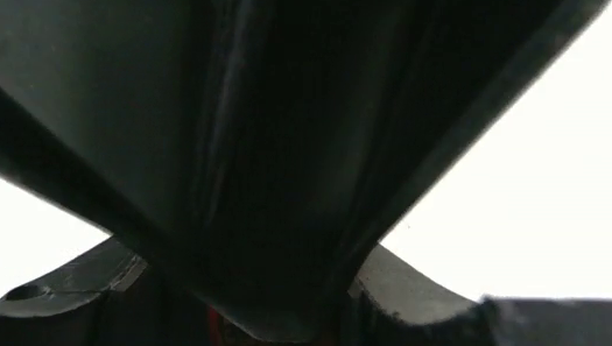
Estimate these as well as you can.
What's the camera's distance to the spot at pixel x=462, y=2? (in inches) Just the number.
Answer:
1.7
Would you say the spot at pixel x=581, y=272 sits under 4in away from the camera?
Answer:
Nope.
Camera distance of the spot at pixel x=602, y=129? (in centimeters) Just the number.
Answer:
17.5
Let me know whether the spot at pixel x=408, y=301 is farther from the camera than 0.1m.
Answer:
Nope.
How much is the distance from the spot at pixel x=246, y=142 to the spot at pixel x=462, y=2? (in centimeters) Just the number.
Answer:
2.6
